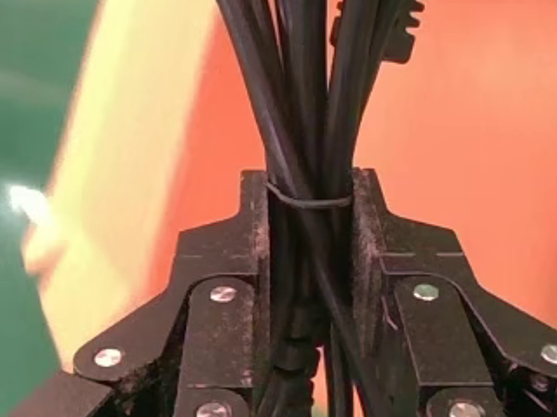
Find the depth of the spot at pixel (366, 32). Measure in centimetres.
13.6 cm
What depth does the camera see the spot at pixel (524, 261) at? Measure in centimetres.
26.3 cm
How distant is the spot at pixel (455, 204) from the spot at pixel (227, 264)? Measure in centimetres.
16.7 cm
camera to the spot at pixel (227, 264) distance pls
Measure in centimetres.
12.8 cm
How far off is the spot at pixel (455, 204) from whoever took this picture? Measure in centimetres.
27.8 cm
